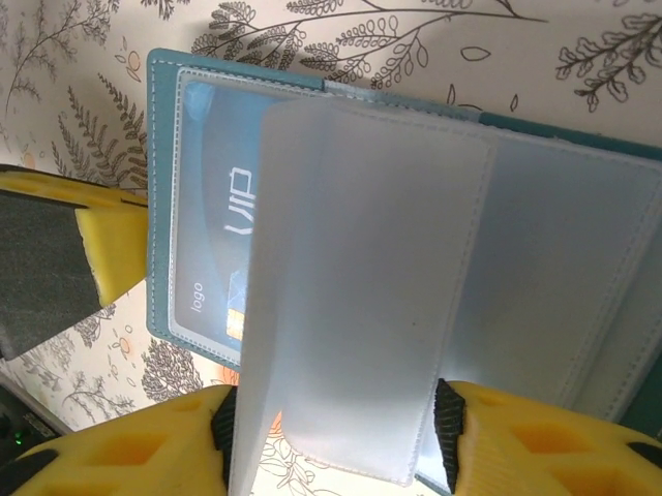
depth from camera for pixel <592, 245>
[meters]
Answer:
0.078 meters
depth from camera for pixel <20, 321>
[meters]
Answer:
0.131 meters
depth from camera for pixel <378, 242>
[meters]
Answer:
0.084 meters
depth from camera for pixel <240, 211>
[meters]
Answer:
0.122 meters
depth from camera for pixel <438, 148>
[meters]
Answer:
0.076 meters
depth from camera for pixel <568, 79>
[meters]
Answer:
0.082 meters
